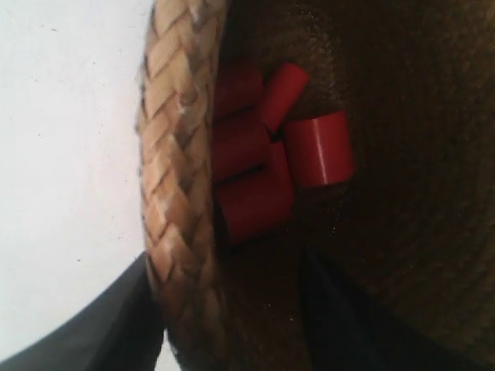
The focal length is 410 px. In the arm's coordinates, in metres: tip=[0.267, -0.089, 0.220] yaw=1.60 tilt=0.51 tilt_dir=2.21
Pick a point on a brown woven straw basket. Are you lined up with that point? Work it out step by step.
Brown woven straw basket: at (401, 59)
Where the gripper would land: (115, 194)
Error right in the picture: about 0.183 m
Error up in the picture: about 0.097 m
Picture right, in the arm's axes = (cos(yaw), sin(yaw)) = (cos(1.60), sin(1.60)) = (-0.029, 1.000)
Picture up, in the arm's axes = (-sin(yaw), cos(yaw)) = (-1.000, -0.029)
Move = error right * picture right + error up * picture up = 0.183 * (-0.029, 1.000) + 0.097 * (-1.000, -0.029) = (-0.102, 0.180) m
New position = tip + move = (0.267, -0.089) + (-0.102, 0.180) = (0.165, 0.091) m
Length of the move = sqrt((-0.102)^2 + 0.180^2) = 0.207 m
Lined up (within 0.02 m)? 0.207 >= 0.02, so no
